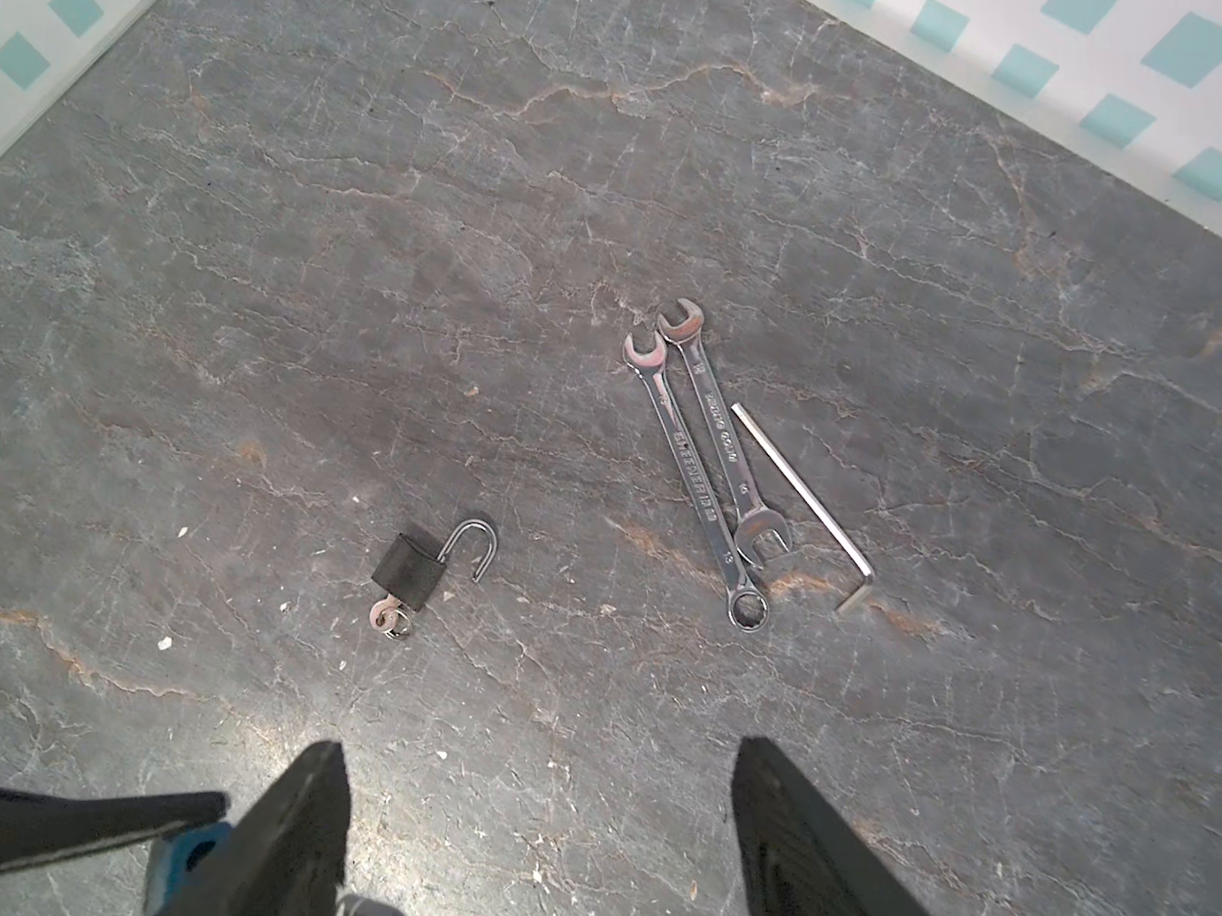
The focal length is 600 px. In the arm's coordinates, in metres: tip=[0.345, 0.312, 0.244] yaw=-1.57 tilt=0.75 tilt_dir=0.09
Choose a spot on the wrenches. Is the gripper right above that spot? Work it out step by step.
Wrenches: at (689, 466)
Going straight down, the gripper lands at: (573, 676)
Error right in the image ≈ 0.067 m
Error up in the image ≈ 0.102 m
Image right, in the arm's axes = (cos(yaw), sin(yaw)) = (cos(-1.57), sin(-1.57)) = (0.001, -1.000)
Image up, in the arm's axes = (-sin(yaw), cos(yaw)) = (1.000, 0.001)
Move = error right * image right + error up * image up = 0.067 * (0.001, -1.000) + 0.102 * (1.000, 0.001) = (0.102, -0.067) m
Target = tip + move = (0.345, 0.312) + (0.102, -0.067) = (0.447, 0.245) m
Distance to move = sqrt(0.102^2 + (-0.067)^2) = 0.122 m
Lined up (within 0.02 m)? 0.122 >= 0.02, so no
